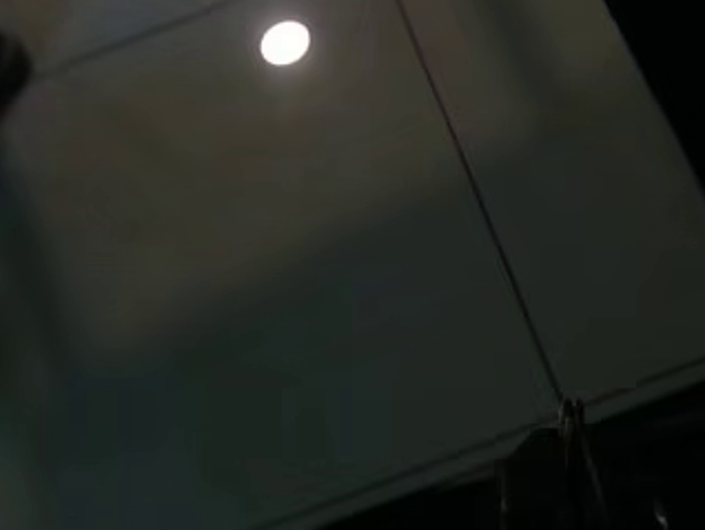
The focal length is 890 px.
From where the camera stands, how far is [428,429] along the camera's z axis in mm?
785

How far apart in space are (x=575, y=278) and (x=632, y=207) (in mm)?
90

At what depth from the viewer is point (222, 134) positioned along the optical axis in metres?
0.967

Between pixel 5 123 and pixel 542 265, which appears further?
pixel 5 123

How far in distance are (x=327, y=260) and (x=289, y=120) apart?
167mm

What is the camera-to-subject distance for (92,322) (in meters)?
0.908

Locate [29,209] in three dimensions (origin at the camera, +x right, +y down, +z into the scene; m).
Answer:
(-0.326, -0.054, 0.984)

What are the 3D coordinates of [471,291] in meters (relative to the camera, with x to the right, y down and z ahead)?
(0.111, 0.025, 0.829)

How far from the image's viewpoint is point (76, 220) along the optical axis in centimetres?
96.4

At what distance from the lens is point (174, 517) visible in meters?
0.808

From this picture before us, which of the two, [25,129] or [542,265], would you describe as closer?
[542,265]

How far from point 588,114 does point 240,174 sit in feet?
1.159

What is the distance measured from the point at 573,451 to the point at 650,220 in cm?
76.9

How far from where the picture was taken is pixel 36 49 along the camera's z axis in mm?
1085

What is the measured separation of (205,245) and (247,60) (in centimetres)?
21.8

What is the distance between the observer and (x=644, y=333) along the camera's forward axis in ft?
2.535

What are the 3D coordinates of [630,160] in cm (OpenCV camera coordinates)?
(26.7, -10.1, 84.4)

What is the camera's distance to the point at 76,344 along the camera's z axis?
2.959 feet

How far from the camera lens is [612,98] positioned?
2.872ft

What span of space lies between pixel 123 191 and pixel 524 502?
3.013ft
